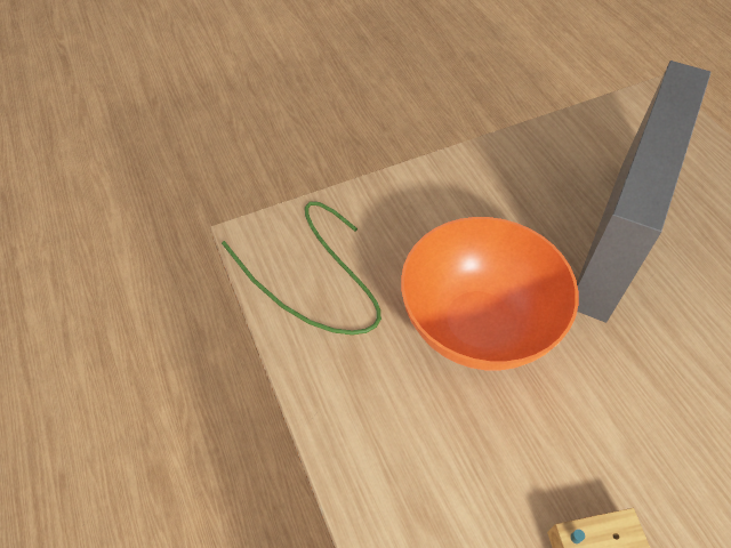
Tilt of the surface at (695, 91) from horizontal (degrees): 0
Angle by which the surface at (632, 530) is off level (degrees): 0
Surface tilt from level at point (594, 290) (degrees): 90
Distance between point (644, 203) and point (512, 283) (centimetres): 17.1
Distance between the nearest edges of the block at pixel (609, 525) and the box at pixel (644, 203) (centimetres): 20.0
